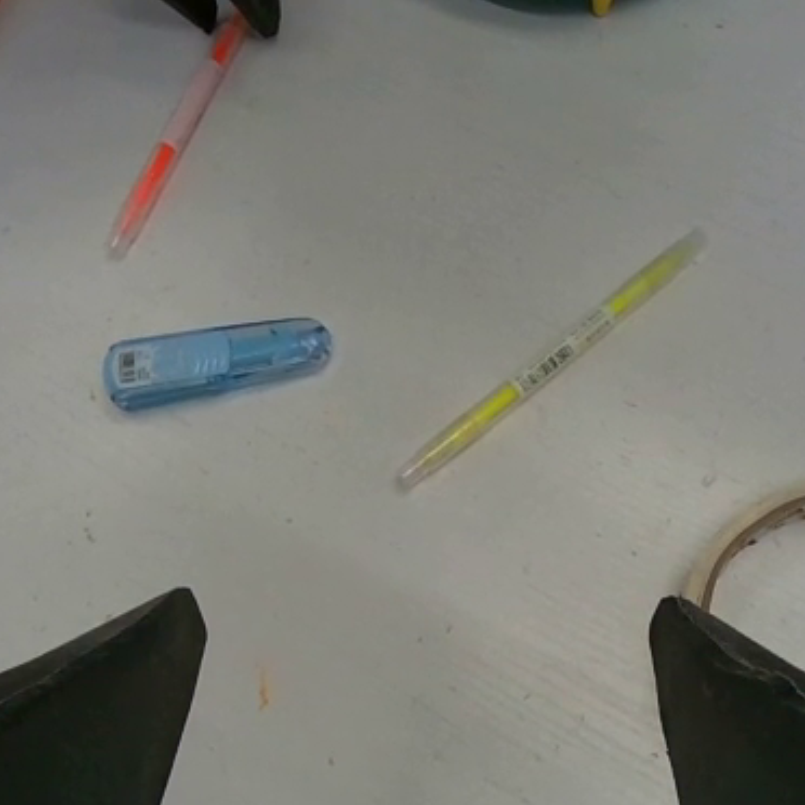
1. Does the TCP fall short of the orange pen at (230, 35) after 0.43 meters along its heading?
No.
2. right of the claw: the yellow pen at (682, 252)?
Yes.
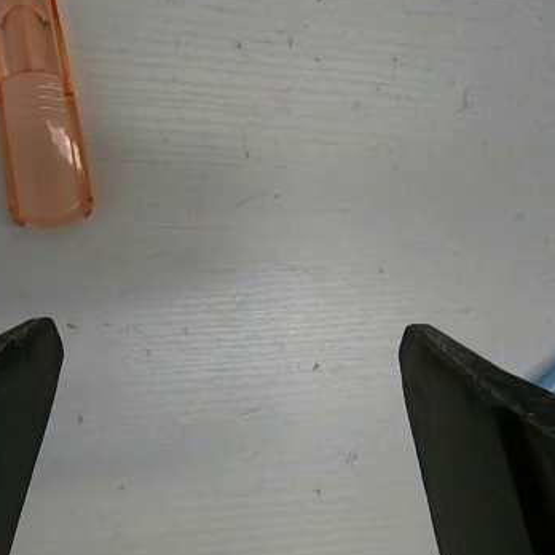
3. Does the TCP fall short of the orange highlighter cap after 0.12 meters along its heading?
No.
4. right of the claw: the orange highlighter cap?
No.
